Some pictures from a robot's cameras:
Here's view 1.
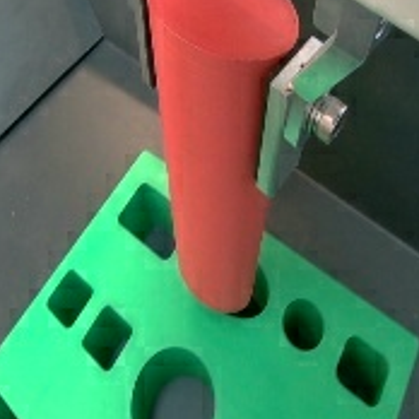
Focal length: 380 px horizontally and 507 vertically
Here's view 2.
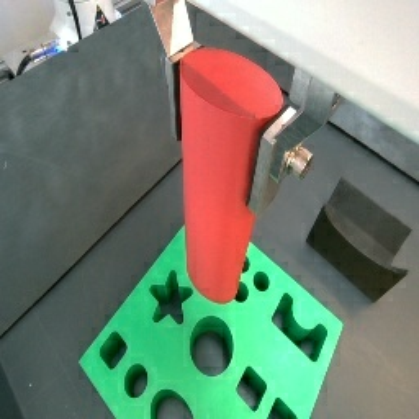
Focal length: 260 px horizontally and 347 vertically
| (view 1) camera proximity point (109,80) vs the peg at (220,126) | peg at (220,126) |
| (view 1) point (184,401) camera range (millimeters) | 277 |
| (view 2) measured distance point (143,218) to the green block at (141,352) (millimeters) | 188 |
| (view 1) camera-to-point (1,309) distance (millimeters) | 326 |
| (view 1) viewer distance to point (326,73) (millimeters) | 105 |
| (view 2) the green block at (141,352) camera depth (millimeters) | 302 |
